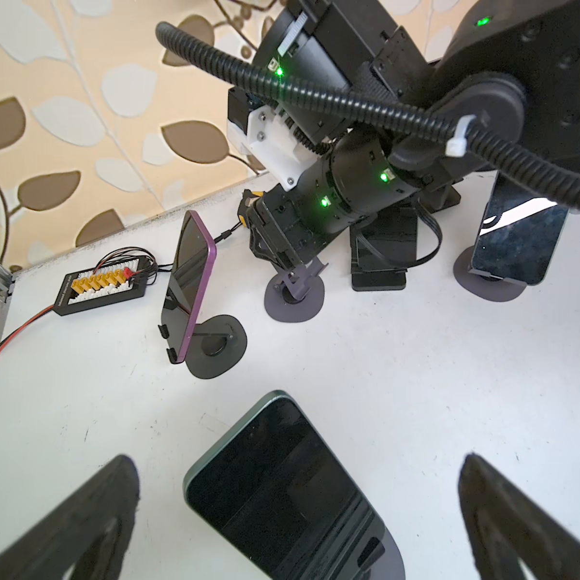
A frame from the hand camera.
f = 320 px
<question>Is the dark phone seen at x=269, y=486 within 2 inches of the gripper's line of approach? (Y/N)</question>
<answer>N</answer>
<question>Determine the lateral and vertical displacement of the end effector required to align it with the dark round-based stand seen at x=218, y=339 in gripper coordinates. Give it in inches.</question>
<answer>left 4.0 inches, down 6.1 inches</answer>
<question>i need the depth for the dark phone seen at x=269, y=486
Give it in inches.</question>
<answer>7.1 inches</answer>
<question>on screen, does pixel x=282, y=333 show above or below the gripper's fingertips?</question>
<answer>above</answer>
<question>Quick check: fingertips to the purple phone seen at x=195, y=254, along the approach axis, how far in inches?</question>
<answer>9.0 inches</answer>
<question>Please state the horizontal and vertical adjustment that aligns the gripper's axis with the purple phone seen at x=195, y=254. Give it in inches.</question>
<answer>left 3.8 inches, down 0.9 inches</answer>
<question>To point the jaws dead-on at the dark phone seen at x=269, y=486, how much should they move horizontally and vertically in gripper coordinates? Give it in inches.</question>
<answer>left 0.6 inches, down 3.4 inches</answer>
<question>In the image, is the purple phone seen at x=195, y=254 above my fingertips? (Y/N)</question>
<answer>Y</answer>
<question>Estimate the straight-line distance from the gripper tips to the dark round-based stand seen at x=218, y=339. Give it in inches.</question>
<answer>13.4 inches</answer>
